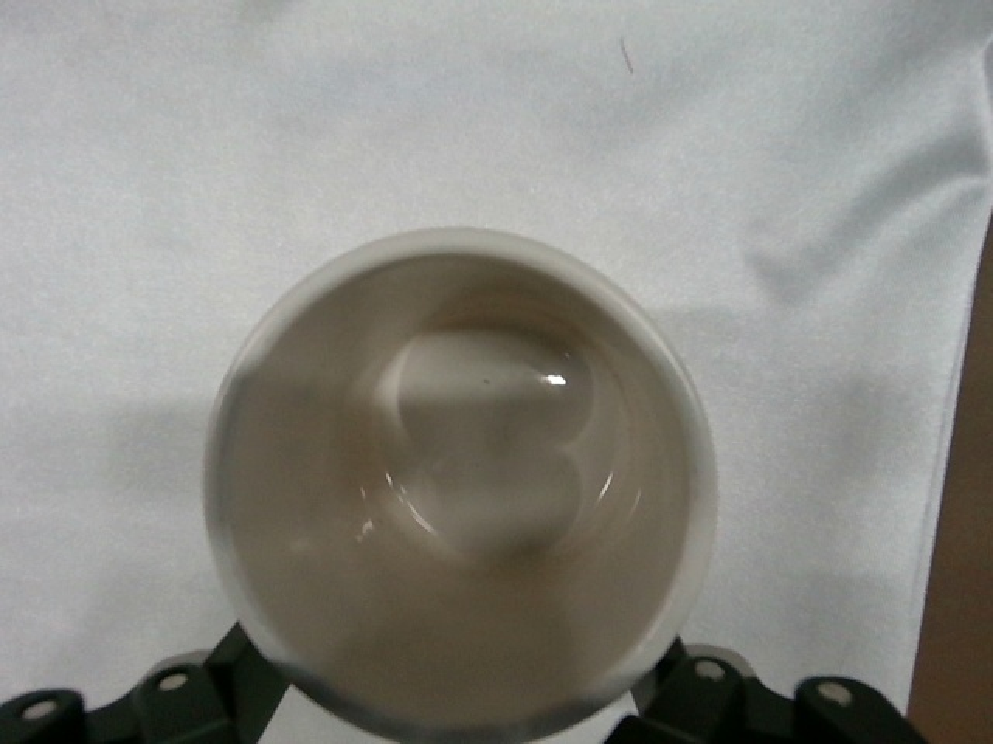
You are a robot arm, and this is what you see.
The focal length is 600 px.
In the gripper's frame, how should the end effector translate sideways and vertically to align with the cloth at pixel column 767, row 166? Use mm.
91 mm to the right, 120 mm up
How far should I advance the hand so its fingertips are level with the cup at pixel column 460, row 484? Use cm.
1.9 cm
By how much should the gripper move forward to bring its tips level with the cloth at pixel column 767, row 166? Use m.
0.028 m
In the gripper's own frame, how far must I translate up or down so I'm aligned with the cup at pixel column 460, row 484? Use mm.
25 mm up
